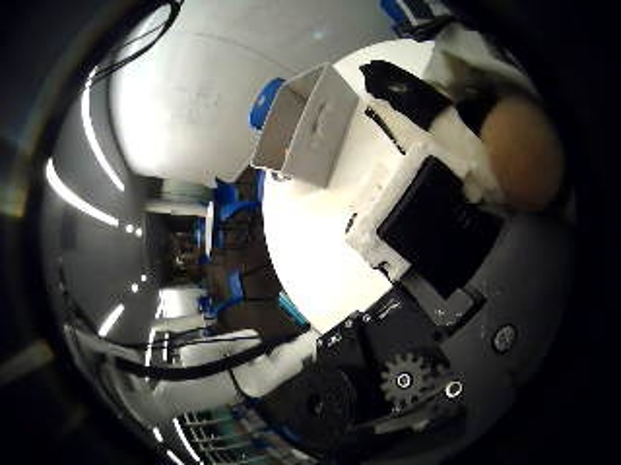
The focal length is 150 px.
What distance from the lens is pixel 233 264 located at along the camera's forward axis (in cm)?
333.0

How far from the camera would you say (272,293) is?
204.1 cm

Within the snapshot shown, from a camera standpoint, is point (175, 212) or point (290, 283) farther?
point (175, 212)

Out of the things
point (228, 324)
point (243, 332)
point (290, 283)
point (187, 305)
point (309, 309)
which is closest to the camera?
point (243, 332)

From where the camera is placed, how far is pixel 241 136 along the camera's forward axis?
91.55 inches

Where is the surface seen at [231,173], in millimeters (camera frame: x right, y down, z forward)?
(-2035, -1484, 3506)

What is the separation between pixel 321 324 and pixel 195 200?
20.317 feet

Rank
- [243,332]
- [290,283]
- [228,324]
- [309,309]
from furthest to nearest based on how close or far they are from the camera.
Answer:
[228,324], [290,283], [309,309], [243,332]

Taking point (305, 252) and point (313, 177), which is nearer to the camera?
point (313, 177)

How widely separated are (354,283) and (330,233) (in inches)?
5.87

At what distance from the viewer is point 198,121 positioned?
1.656 meters

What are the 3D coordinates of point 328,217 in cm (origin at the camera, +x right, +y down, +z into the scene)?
(6.0, -3.1, 41.6)

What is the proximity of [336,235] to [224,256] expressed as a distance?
14.803 ft

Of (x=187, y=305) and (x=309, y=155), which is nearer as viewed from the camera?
(x=309, y=155)

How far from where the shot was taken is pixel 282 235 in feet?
1.883

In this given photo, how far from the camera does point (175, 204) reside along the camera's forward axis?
13.863 feet

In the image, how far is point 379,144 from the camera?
0.309 meters

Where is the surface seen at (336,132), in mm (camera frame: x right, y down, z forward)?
(78, -263, 352)

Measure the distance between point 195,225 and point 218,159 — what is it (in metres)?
3.783

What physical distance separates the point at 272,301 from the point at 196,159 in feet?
11.032

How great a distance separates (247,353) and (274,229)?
0.462 meters

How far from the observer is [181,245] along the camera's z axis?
15.794 ft

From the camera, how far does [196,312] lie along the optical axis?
4646mm
